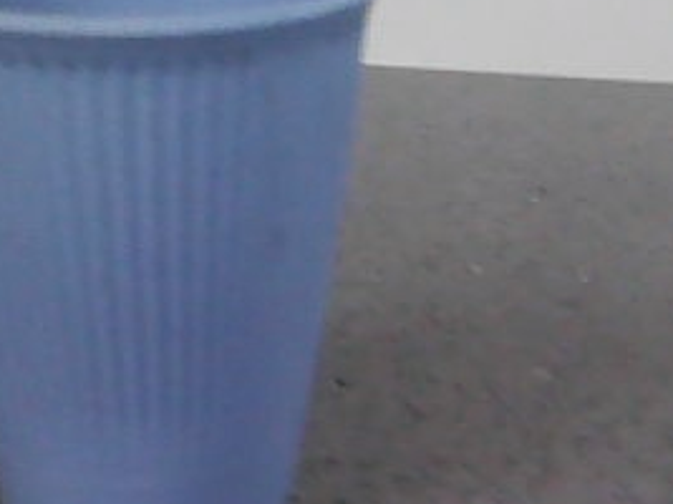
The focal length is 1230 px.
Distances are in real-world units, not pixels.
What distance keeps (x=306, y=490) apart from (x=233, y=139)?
9.2 centimetres

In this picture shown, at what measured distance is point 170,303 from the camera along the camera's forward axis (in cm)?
20.2

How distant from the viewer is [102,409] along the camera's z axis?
8.24 inches

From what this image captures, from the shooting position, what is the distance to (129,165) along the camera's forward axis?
7.39 inches

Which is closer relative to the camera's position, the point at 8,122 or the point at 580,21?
the point at 8,122

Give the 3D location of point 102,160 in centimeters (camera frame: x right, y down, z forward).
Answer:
(-3.4, -1.3, 18.6)

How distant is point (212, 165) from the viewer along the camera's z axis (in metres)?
0.195

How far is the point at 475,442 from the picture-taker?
0.277 meters

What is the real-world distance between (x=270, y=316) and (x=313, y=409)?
2.86 inches

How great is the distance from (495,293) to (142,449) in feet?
0.508

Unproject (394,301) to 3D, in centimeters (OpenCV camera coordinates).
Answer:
(1.6, 1.4, 34.3)

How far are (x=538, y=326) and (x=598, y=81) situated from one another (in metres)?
0.231

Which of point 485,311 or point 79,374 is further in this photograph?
point 485,311

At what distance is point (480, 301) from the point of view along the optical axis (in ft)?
1.131

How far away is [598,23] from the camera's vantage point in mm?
550

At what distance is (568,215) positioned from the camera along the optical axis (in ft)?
1.330

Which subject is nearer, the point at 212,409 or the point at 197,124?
the point at 197,124
